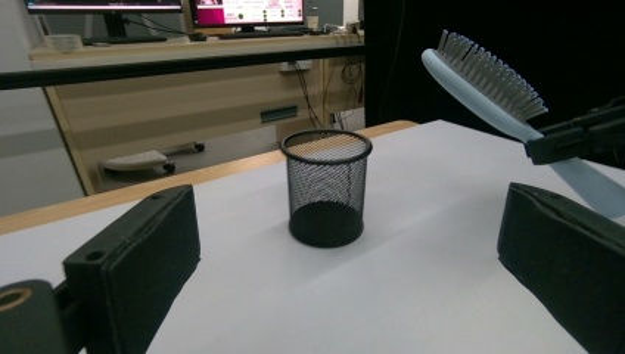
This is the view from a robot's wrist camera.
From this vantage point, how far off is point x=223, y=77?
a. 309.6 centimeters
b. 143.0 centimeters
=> b
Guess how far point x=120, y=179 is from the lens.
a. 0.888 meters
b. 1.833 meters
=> b
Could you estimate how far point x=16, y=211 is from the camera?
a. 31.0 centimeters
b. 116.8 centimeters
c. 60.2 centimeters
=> b
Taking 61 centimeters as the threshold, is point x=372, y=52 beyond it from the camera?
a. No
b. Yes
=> b
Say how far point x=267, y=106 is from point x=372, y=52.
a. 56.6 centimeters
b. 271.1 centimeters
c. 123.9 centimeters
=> a
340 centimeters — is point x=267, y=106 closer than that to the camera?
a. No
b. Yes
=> b
